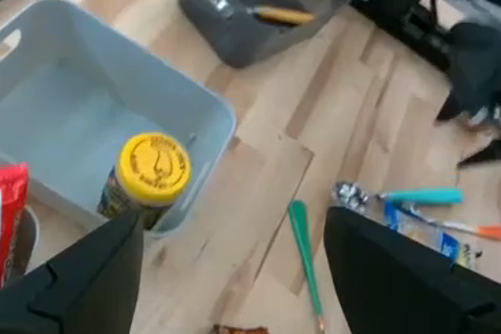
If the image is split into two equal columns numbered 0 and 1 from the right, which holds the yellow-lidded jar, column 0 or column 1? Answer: column 1
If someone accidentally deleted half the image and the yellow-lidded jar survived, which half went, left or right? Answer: right
